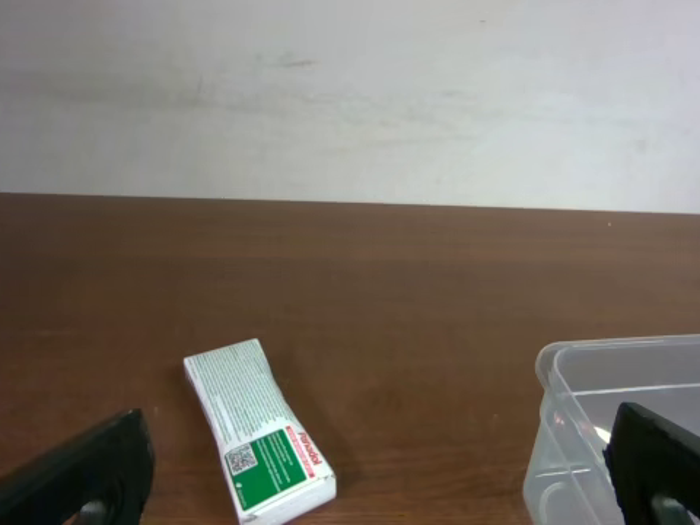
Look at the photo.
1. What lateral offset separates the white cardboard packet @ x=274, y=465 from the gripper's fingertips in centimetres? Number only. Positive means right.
-5.7
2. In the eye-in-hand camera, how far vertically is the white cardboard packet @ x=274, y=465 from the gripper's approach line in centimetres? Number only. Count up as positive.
-13.2
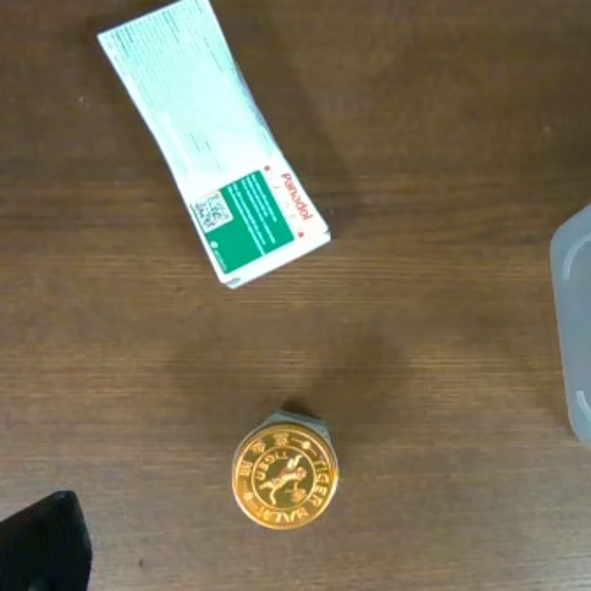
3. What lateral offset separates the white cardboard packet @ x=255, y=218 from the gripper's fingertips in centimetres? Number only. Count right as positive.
-4.8
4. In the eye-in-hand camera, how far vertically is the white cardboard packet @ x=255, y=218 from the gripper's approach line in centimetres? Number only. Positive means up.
0.3
